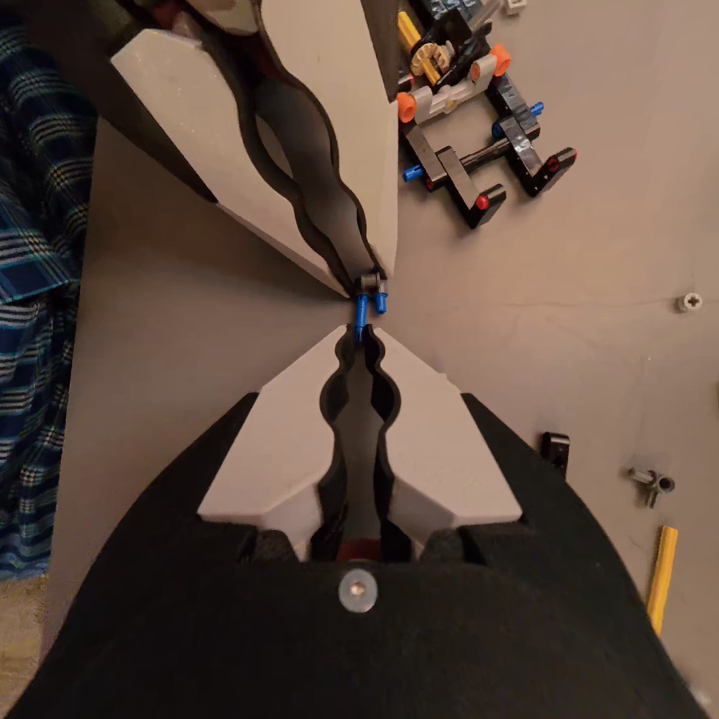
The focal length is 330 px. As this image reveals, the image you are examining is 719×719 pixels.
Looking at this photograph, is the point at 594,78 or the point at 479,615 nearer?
the point at 479,615

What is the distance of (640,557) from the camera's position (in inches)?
5.59

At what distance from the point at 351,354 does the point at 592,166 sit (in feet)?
0.476

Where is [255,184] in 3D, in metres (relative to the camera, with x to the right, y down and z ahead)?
(-0.035, -0.058, 0.111)

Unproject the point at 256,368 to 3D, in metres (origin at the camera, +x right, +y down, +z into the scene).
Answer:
(-0.049, 0.005, 0.158)

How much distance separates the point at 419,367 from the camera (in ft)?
0.344

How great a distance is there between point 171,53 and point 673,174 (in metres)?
0.203

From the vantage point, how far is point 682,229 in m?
0.150

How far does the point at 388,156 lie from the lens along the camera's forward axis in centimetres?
10.9

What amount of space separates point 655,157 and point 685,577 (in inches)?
7.33

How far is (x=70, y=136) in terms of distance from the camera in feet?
0.562

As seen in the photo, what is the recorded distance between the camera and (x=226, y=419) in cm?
8.5

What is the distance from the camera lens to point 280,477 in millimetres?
71

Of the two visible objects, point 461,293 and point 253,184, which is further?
point 461,293

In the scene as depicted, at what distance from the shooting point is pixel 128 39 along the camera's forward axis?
0.287 feet

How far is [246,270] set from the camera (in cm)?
16.2

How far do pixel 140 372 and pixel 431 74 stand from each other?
19.5 centimetres

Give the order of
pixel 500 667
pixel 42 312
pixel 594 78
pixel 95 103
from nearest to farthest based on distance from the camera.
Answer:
pixel 500 667 < pixel 95 103 < pixel 42 312 < pixel 594 78

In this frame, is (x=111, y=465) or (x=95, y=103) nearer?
(x=95, y=103)

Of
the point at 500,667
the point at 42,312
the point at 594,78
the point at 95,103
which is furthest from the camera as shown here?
the point at 594,78

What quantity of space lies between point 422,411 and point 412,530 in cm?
2.8

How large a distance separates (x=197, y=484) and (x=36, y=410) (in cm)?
13.7

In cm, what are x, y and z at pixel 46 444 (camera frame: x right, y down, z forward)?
(-15.9, 4.3, 17.0)
